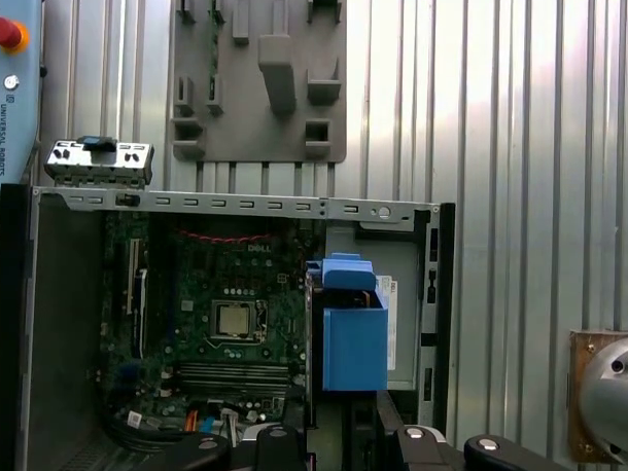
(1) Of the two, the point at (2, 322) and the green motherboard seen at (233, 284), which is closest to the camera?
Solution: The point at (2, 322) is the nearer one.
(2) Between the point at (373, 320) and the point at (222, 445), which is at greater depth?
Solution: The point at (373, 320) lies farther out.
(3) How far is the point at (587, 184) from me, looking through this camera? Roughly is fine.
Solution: Roughly 50 cm from the viewpoint.
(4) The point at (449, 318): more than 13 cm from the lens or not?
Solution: yes
